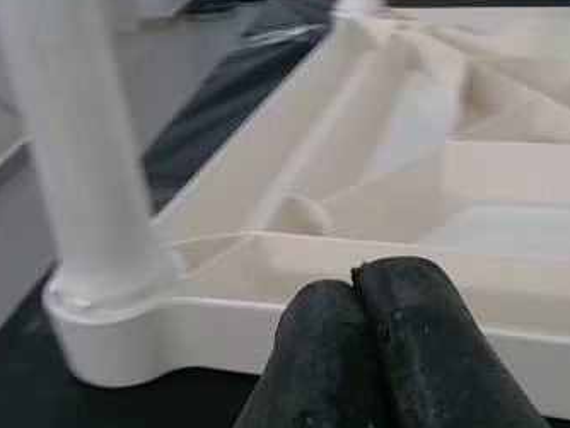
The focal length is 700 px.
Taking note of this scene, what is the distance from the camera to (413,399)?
0.218ft

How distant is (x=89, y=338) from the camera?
22.7 centimetres

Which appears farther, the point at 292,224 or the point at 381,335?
the point at 292,224

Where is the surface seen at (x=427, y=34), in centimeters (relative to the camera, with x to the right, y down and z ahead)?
(11.5, -14.2, 55.4)

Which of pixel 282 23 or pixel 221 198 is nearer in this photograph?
pixel 221 198

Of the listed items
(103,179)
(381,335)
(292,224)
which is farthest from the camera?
(292,224)

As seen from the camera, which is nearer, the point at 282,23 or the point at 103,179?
the point at 103,179

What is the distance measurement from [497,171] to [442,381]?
0.931 ft

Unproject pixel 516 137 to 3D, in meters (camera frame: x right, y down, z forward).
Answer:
(0.130, -0.043, 0.384)

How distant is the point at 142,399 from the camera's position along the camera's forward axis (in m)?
0.245

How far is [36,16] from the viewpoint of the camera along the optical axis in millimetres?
176

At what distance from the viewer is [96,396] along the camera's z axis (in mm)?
248

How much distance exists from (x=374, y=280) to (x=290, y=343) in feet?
0.050

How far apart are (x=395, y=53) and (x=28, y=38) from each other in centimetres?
40.3

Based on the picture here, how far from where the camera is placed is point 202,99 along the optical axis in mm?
510

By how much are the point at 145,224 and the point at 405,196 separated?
15.3cm

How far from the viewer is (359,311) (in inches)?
3.24

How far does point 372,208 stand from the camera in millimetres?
325

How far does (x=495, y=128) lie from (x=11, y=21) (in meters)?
0.276

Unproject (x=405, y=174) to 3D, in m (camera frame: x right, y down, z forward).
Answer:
(0.058, -0.019, 0.333)

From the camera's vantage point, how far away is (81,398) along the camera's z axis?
0.815 ft

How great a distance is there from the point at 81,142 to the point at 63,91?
15 mm

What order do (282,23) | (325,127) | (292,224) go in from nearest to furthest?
(292,224) → (325,127) → (282,23)
